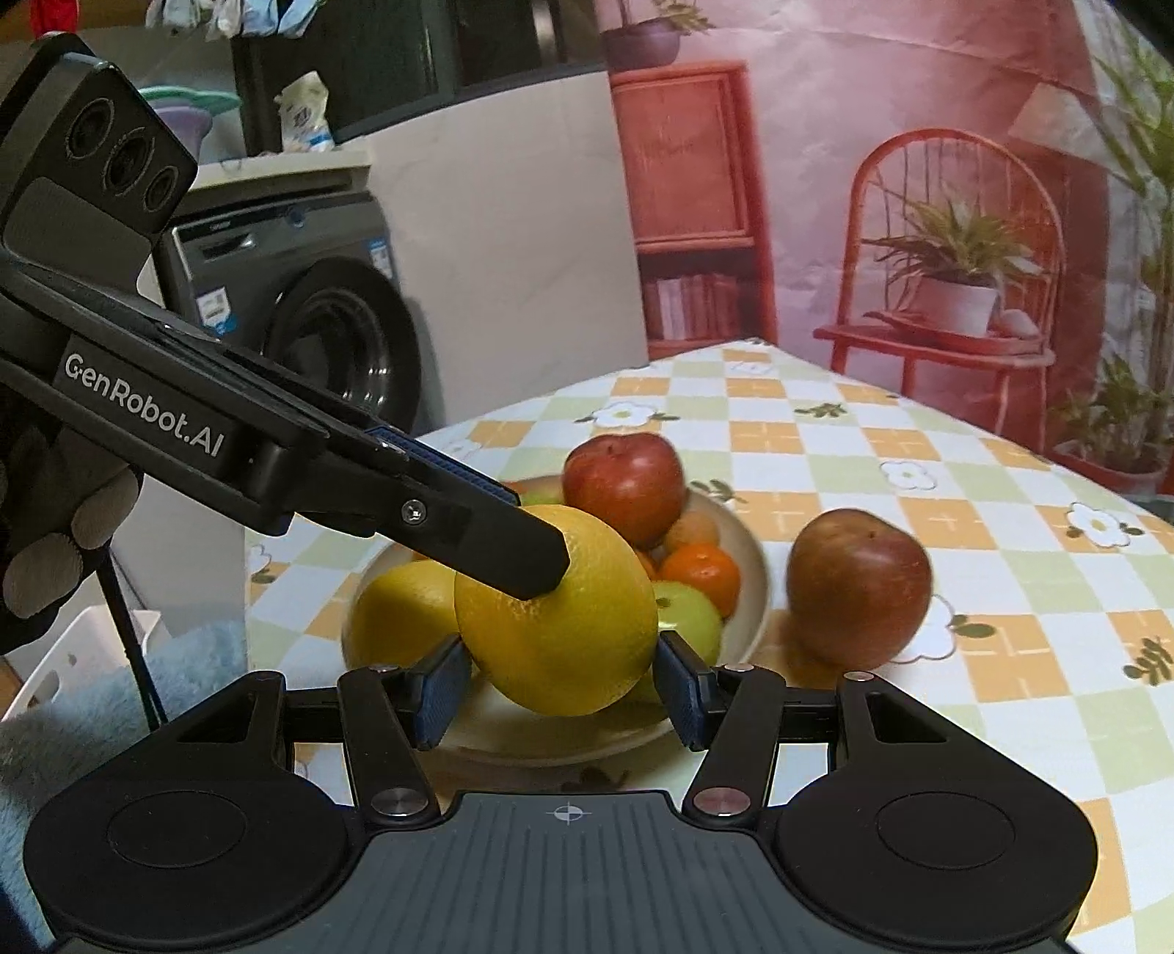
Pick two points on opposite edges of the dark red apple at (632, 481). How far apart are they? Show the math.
Actual size ≈ 6.1 cm
Endpoints: (577, 447), (681, 512)
Size in the image = sqrt((681 - 577)^2 + (512 - 447)^2) = 123 px
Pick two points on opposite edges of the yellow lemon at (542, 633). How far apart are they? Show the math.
Actual size ≈ 4.9 cm
Endpoints: (492, 684), (630, 546)
Size in the image = sqrt((630 - 492)^2 + (684 - 546)^2) = 195 px
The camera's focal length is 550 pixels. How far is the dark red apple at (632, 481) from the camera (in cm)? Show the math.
Depth = focal length * actual size / size in the image = 550 * 6.1 / 123 = 27.3 cm
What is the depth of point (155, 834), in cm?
4.0
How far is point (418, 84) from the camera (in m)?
1.036
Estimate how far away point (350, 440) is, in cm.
9.5
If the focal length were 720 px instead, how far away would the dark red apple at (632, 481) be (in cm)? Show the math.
Depth = focal length * actual size / size in the image = 720 * 6.1 / 123 = 35.7 cm
